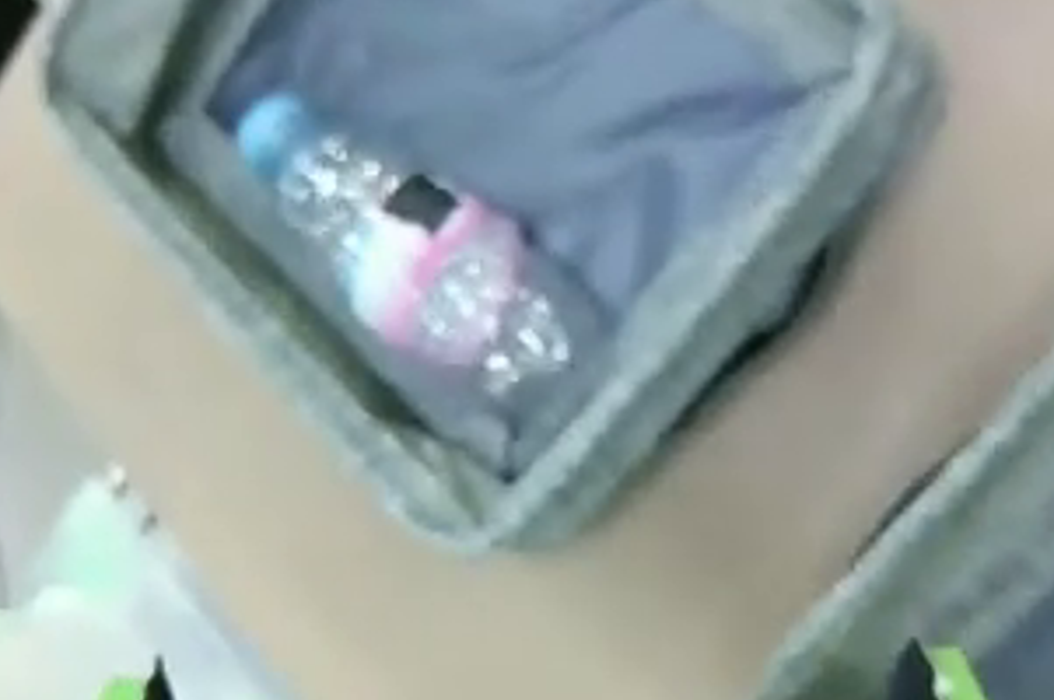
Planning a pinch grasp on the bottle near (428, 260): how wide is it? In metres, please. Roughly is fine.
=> 0.05 metres.
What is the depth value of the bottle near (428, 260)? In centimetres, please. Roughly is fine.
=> 42 centimetres.
